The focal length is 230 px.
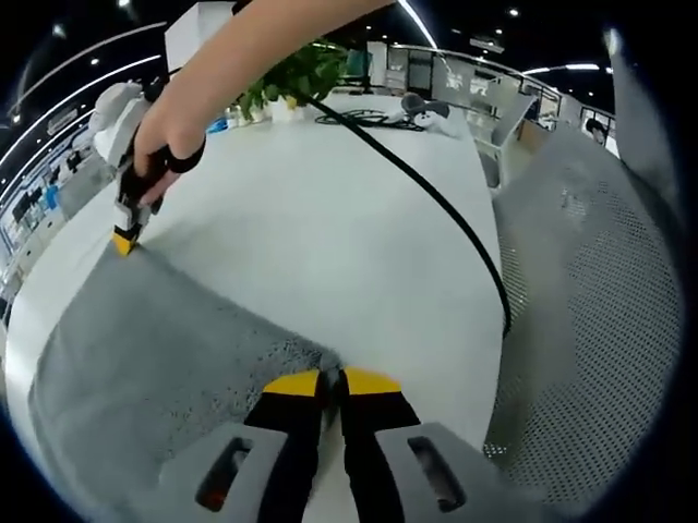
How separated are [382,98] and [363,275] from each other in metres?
1.461

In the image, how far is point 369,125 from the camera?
522mm

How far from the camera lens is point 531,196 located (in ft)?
0.650

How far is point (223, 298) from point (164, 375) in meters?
0.077

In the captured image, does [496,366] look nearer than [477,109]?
Yes

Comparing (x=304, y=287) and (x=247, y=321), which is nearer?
(x=247, y=321)

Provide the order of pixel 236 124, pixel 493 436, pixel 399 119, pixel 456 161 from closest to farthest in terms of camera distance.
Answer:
pixel 493 436, pixel 456 161, pixel 399 119, pixel 236 124

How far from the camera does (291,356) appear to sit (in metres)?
0.124

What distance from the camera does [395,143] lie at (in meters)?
0.417

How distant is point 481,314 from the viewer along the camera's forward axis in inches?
5.67

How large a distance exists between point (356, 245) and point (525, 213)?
20.9 cm

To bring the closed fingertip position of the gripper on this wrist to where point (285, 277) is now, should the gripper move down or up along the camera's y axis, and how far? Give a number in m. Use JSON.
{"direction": "up", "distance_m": 0.042}

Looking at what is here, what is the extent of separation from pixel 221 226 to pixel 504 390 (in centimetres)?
29.1

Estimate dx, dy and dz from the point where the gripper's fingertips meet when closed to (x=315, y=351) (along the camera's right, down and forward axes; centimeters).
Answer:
(-1.2, -0.1, 0.3)

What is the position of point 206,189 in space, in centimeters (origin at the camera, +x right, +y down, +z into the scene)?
(-21.0, -12.0, 30.3)

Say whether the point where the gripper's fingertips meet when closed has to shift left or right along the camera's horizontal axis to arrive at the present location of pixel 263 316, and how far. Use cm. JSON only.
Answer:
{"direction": "left", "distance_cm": 5.1}

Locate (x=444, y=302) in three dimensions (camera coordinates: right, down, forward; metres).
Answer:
(0.075, 0.026, 0.154)

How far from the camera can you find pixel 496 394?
0.103m

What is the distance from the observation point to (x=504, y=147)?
0.765 m

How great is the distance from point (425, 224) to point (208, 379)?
0.224m

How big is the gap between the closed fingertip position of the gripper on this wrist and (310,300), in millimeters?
48

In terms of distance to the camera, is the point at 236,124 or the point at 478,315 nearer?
the point at 478,315

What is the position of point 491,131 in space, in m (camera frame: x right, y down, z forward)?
(0.964, -0.862, 1.061)

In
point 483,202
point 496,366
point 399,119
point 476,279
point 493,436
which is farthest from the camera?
point 399,119

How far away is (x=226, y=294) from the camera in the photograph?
0.533 ft

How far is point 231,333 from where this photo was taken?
134mm

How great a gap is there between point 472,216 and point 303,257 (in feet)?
0.640
